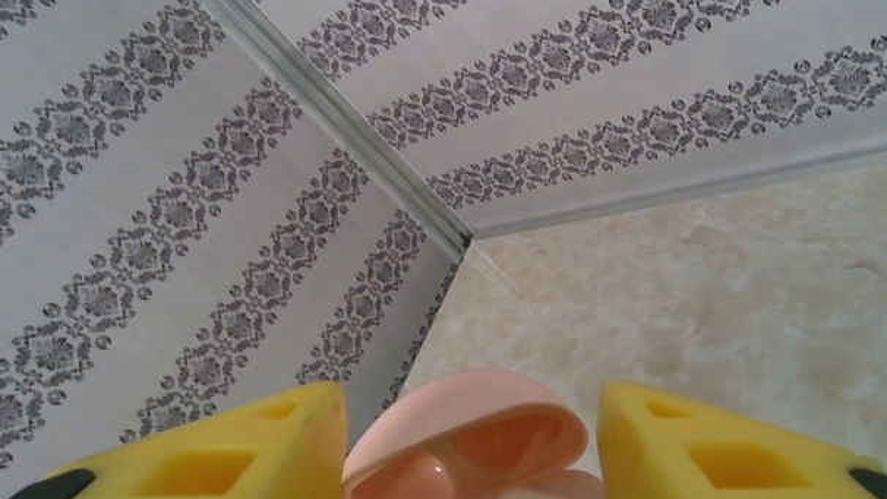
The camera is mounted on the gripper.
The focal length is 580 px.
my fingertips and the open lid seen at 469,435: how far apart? 9 millimetres.
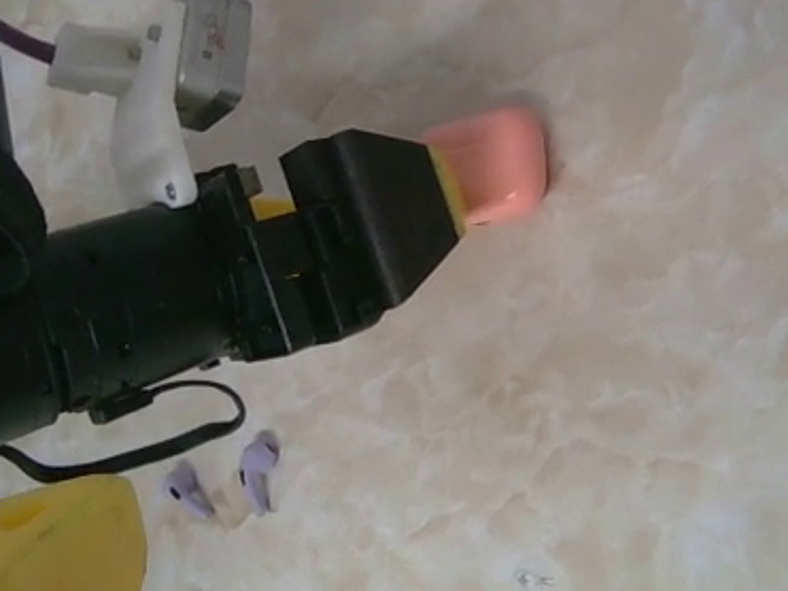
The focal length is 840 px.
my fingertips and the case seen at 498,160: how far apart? 240 millimetres.
